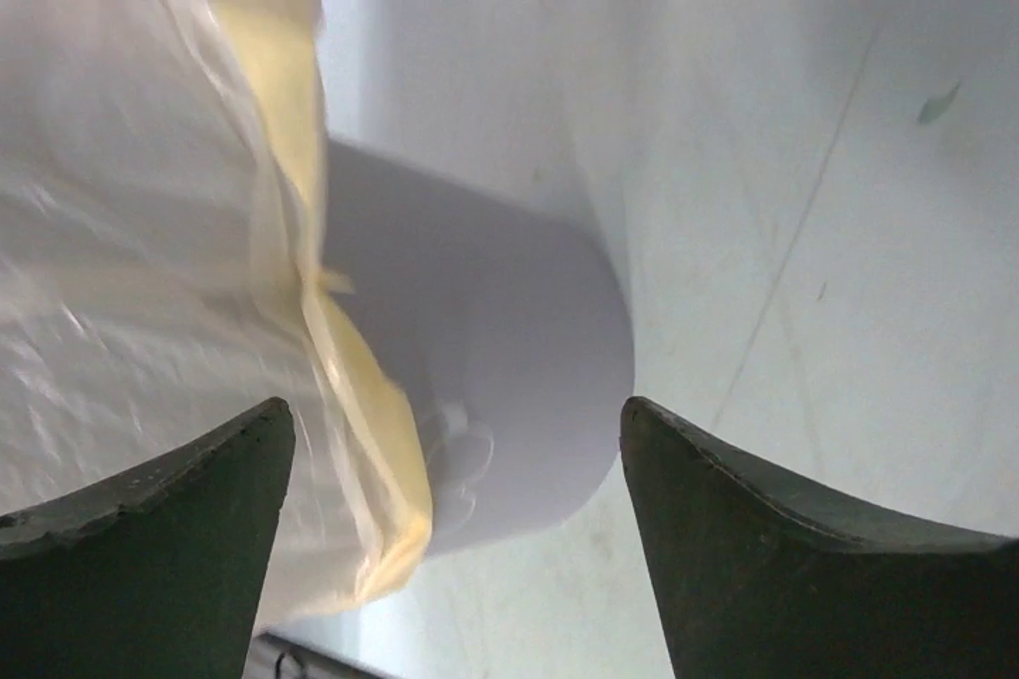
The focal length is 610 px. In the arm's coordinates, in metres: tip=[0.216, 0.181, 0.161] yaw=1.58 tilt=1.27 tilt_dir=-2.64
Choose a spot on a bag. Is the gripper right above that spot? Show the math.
Bag: at (91, 303)
Where the gripper would land: (787, 407)
Error right in the picture ≈ -0.053 m
Error up in the picture ≈ 0.026 m
Picture right, in the arm's axes = (cos(yaw), sin(yaw)) = (cos(1.58), sin(1.58)) = (-0.009, 1.000)
Picture up, in the arm's axes = (-sin(yaw), cos(yaw)) = (-1.000, -0.009)
Move = error right · picture right + error up · picture up = -0.053 · (-0.009, 1.000) + 0.026 · (-1.000, -0.009) = (-0.026, -0.053) m
Target = tip + move = (0.216, 0.181) + (-0.026, -0.053) = (0.190, 0.128) m
Length of the move = √((-0.026)² + (-0.053)²) = 0.059 m
Lined up (within 0.02 m)? 0.059 ≥ 0.02, so no
